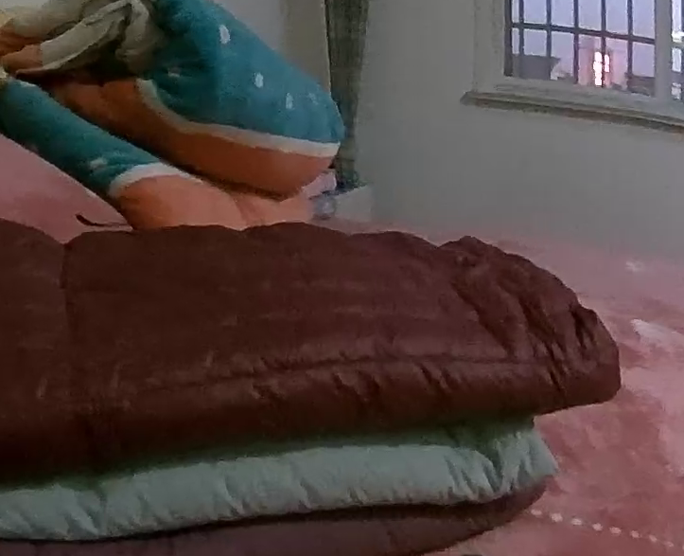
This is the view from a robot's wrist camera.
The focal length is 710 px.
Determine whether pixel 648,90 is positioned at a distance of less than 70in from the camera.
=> no
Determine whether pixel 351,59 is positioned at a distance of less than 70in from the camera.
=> no
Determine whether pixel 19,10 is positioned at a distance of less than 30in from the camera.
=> no
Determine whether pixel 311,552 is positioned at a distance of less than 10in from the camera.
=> no
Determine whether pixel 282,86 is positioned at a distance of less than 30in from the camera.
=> no
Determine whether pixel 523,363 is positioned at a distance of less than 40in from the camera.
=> yes
